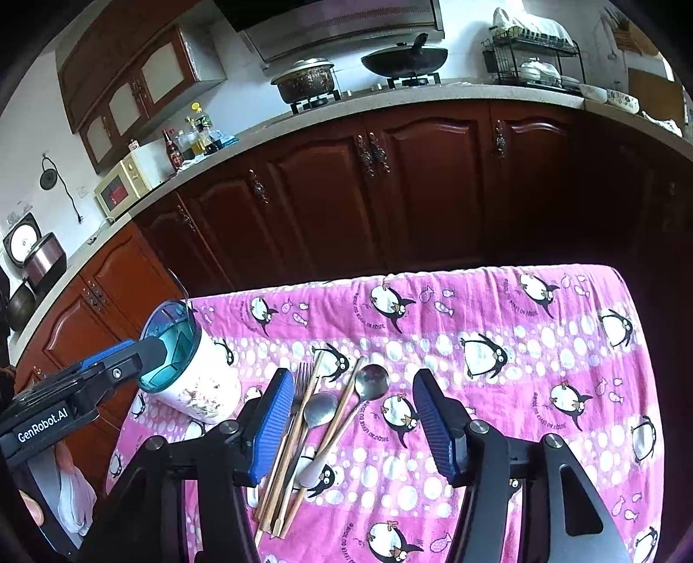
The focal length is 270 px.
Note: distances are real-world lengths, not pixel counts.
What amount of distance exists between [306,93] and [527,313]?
3.333 ft

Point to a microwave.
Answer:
(121, 186)

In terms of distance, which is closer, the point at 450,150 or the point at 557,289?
the point at 557,289

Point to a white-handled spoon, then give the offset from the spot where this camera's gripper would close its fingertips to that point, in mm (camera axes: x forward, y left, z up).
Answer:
(372, 381), offset (175, -26, -50)

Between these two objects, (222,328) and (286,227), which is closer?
(222,328)

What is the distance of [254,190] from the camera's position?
2.877 ft

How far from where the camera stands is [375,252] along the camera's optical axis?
1.025 m

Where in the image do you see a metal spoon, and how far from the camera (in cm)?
[320,407], 29.3 cm

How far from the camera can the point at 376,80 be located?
0.926 metres

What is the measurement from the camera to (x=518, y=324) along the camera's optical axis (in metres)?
0.269

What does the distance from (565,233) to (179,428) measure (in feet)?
4.296

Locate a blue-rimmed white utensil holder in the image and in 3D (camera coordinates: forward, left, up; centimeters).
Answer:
(190, 368), at (25.5, 17.7, -6.8)

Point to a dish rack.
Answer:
[532, 56]

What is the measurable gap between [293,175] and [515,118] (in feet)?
2.548

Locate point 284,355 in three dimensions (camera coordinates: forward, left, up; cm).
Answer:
(36.6, 9.1, -6.7)

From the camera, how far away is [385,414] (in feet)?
0.898

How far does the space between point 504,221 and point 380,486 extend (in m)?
0.954

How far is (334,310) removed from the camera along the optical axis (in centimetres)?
35.2

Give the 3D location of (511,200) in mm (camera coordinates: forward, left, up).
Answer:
(764, -574, 381)

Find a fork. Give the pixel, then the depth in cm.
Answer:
(300, 376), 33.8 cm

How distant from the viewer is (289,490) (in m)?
0.231

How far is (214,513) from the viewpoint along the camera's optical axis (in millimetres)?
42

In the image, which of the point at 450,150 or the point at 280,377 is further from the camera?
the point at 450,150
